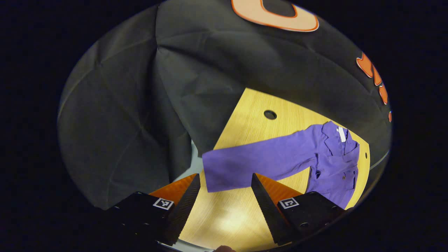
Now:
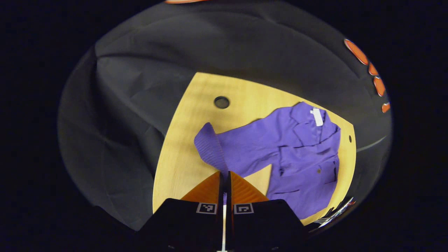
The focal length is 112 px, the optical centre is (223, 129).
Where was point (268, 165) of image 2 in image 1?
[308, 167]
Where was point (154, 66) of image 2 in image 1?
[212, 74]
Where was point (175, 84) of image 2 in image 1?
[225, 96]
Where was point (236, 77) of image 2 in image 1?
[280, 96]
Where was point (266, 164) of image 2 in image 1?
[306, 166]
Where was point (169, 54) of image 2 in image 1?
[230, 66]
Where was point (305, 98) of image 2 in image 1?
[331, 119]
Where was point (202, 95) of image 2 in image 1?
[253, 107]
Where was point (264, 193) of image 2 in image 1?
[303, 192]
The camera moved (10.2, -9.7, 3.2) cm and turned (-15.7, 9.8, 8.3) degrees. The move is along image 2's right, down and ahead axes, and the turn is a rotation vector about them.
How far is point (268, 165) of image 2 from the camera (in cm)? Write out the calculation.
Match in image 1: (308, 167)
Lens distortion: too large to triangulate
Estimated depth ~ 30.5 cm
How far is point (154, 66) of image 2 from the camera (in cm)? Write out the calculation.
Match in image 1: (212, 74)
Lens distortion: too large to triangulate
Estimated depth ~ 30.6 cm
